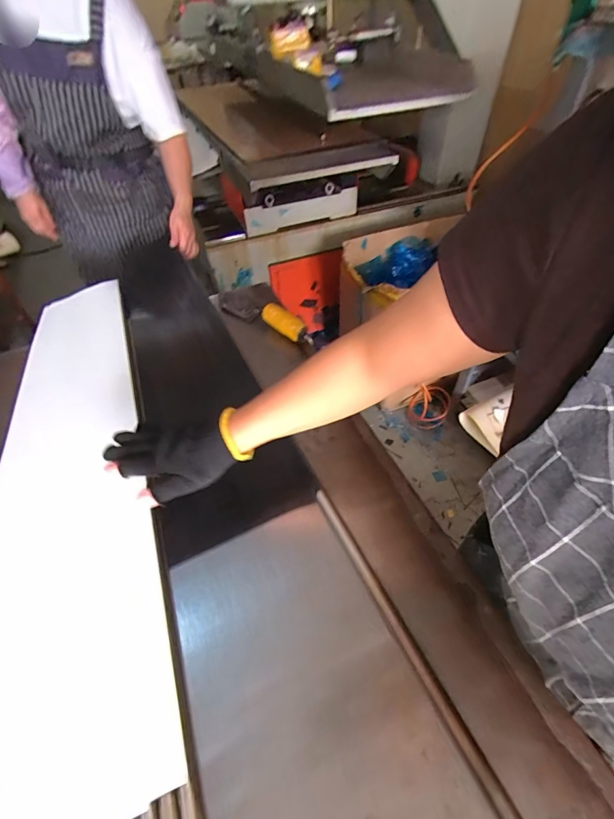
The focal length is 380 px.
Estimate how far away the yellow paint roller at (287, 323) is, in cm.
72.1
